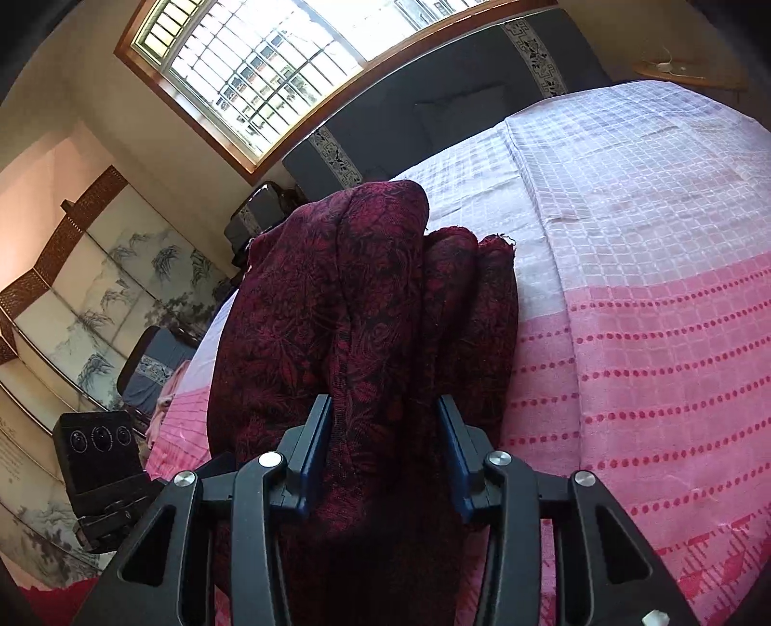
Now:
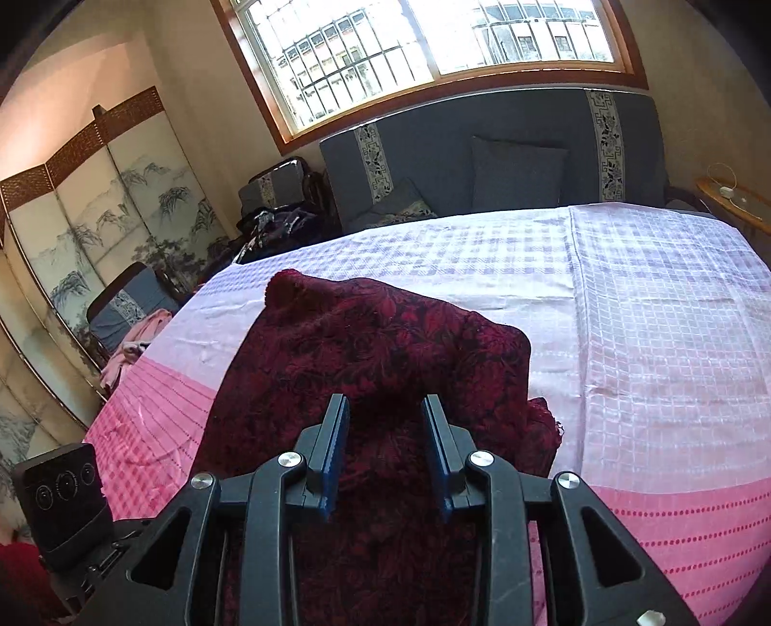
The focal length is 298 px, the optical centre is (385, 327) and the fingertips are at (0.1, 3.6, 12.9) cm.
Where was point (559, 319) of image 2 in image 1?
[511, 195]
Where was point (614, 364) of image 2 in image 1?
[567, 201]
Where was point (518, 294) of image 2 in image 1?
[471, 193]
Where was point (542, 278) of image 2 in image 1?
[490, 175]
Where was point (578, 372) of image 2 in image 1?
[538, 220]
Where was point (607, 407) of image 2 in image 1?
[570, 229]
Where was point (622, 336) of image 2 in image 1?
[571, 182]
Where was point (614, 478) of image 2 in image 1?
[601, 277]
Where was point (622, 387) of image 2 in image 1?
[582, 214]
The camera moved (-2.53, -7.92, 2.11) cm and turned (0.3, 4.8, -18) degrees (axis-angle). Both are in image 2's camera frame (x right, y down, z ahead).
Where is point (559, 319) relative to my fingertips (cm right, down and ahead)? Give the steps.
Match in image 1: (511, 195)
Lens distortion: too large to triangulate
Depth by eye ≈ 23.7 cm
Right of the camera ≈ 15.7 cm
Down from the camera ≈ -0.7 cm
Offset = (right, down, depth) - fingertips = (15.7, -0.7, 23.7) - (0.1, 3.6, 12.9) = (15.6, -4.3, 10.8) cm
Would the fingertips close on that exact spot? no
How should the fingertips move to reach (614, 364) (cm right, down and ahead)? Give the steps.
Match in image 1: (567, 201)
Lens distortion: too large to triangulate
Depth by eye ≈ 17.9 cm
Right of the camera ≈ 17.6 cm
Down from the camera ≈ 2.9 cm
Offset = (right, down, depth) - fingertips = (17.6, 2.9, 17.9) - (0.1, 3.6, 12.9) = (17.5, -0.7, 5.0) cm
Would the fingertips close on that exact spot? no
